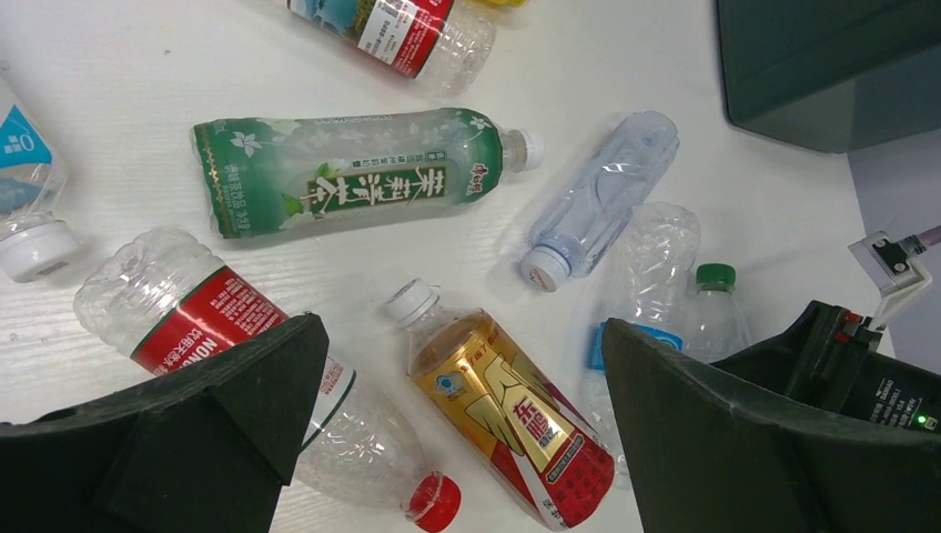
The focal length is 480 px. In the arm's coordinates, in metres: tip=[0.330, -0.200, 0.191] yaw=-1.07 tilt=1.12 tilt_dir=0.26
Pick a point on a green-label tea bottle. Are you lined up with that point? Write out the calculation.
Green-label tea bottle: at (295, 172)
Spot straight below the gripper: (349, 340)
Error right in the picture ≈ -0.045 m
Error up in the picture ≈ 0.085 m
Picture right, in the arm's axes = (cos(yaw), sin(yaw)) = (cos(-1.07), sin(-1.07)) = (0.480, -0.877)
Picture up, in the arm's axes = (-sin(yaw), cos(yaw)) = (0.877, 0.480)
Move = error right × picture right + error up × picture up = -0.045 × (0.480, -0.877) + 0.085 × (0.877, 0.480) = (0.053, 0.080) m
Target = tip + move = (0.330, -0.200) + (0.053, 0.080) = (0.383, -0.120) m
Distance to move = √(0.053² + 0.080²) = 0.096 m
Lined up (within 0.02 m)? 0.096 ≥ 0.02, so no
